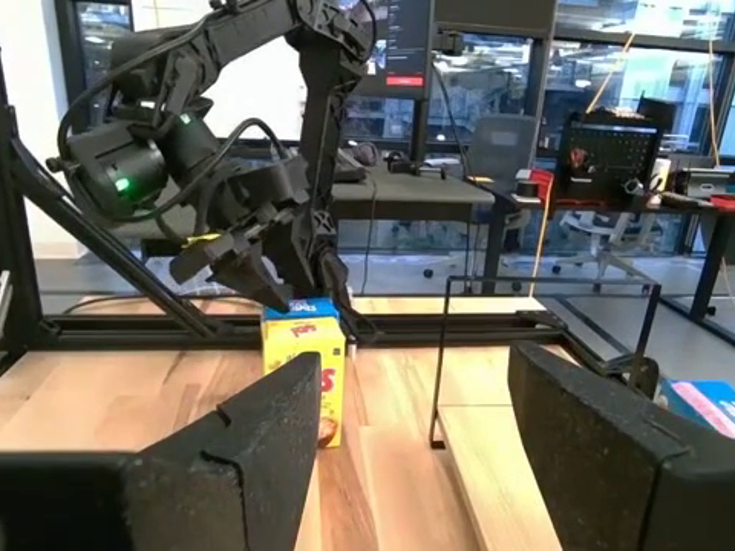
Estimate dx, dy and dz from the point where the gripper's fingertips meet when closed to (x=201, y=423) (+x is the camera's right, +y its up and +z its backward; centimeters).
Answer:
(-3.5, -0.2, 4.2)

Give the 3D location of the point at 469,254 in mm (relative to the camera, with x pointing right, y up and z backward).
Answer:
(723, 147, -3510)

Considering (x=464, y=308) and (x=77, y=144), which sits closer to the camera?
(x=77, y=144)

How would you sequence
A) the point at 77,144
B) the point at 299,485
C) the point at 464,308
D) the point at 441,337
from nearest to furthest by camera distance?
the point at 299,485 < the point at 77,144 < the point at 441,337 < the point at 464,308

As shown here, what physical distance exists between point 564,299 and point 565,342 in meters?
2.879

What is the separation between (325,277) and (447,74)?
10.581 ft

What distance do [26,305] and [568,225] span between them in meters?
3.480

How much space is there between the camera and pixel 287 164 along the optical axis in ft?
1.456

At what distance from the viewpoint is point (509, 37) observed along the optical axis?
11.234 ft

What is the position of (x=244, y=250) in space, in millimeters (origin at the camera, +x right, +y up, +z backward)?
(-107, 22, -435)

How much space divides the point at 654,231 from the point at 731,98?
1.227m

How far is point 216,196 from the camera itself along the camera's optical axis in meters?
0.451

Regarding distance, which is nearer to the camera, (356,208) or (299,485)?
(299,485)

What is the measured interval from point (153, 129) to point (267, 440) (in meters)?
0.403

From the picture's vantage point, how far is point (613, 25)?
347.4cm

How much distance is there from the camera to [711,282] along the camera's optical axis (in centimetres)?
303.8

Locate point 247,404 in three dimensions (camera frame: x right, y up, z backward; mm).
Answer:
(-18, -19, -74)

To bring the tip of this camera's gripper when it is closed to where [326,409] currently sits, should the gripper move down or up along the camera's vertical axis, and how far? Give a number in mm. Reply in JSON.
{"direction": "down", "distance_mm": 109}

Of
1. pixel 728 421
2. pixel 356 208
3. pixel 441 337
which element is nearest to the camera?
pixel 728 421

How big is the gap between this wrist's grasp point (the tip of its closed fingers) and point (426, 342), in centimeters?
61.7

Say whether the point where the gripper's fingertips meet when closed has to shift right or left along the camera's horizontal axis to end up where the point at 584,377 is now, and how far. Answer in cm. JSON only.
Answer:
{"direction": "right", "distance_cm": 2.5}

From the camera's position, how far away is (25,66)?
3075 mm

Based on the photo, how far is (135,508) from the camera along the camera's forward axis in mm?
38

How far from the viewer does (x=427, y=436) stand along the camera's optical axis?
52.1cm

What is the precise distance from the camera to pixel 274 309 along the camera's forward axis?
0.477 m

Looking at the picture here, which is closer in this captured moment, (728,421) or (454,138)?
(728,421)

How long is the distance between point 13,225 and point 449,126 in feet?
10.620
